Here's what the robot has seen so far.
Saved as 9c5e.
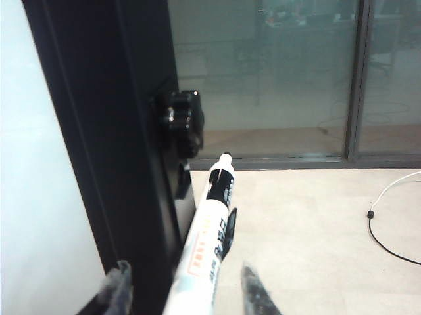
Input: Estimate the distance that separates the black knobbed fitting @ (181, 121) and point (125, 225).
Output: Looks like 4 centimetres.
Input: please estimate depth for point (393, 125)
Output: Maybe 166 centimetres.
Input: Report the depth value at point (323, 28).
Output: 148 centimetres, roughly.
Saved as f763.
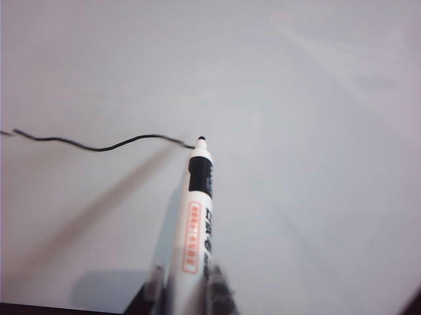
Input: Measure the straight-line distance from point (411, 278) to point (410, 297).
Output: Approximately 2 centimetres.
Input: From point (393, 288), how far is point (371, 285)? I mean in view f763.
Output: Roughly 2 centimetres.
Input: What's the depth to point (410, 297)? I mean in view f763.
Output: I'd say 29 centimetres.
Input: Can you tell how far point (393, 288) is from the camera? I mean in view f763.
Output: About 29 centimetres.
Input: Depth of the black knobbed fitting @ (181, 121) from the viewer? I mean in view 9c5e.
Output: 9 centimetres from the camera.
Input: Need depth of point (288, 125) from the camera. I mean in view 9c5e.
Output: I'd say 173 centimetres.
